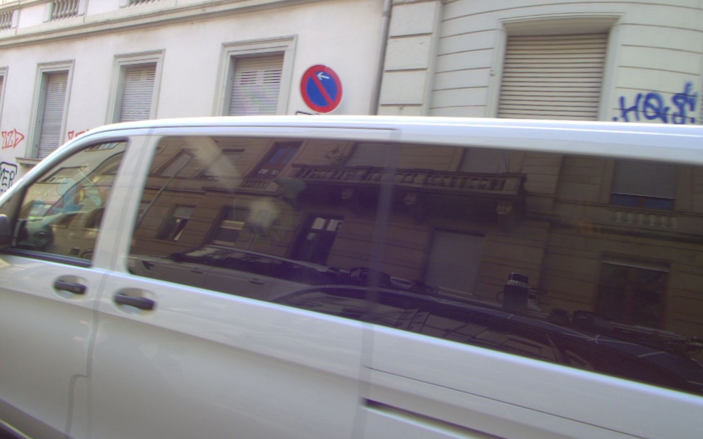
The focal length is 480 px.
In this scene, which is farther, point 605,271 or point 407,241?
point 407,241

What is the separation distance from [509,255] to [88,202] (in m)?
1.82

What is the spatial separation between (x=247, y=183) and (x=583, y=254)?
1.07 m

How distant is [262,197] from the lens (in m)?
1.67

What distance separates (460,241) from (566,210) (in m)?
0.27

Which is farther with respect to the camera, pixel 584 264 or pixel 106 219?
pixel 106 219

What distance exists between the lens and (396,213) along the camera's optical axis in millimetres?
1397

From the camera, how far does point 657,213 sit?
120 centimetres

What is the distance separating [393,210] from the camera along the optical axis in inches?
57.0

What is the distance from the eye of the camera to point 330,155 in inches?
63.8

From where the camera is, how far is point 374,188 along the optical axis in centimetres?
145

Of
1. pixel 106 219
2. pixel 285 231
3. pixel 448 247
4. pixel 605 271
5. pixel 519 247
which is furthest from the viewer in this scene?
pixel 106 219

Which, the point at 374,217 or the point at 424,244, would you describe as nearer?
the point at 374,217

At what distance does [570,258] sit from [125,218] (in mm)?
1662

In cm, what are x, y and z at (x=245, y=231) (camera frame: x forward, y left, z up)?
(164, 37, -4)

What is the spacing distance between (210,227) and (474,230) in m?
0.87

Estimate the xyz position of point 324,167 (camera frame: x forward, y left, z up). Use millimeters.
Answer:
(1643, 94, 172)

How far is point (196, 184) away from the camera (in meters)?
1.79

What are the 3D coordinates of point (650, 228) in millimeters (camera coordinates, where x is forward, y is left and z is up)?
(1146, -678, -19)

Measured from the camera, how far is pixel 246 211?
1.58 m

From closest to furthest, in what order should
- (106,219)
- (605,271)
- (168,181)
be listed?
(605,271) → (168,181) → (106,219)

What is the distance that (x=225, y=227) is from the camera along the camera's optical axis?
1.64 metres

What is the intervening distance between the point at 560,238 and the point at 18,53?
12.8 meters
